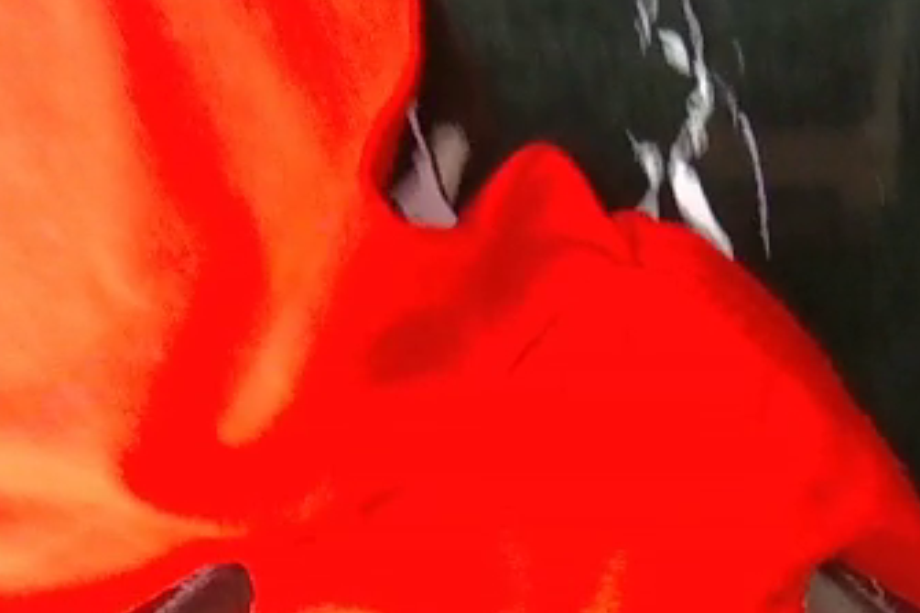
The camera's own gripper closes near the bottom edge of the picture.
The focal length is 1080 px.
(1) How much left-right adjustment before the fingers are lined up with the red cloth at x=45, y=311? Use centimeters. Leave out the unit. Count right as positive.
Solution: -7.1
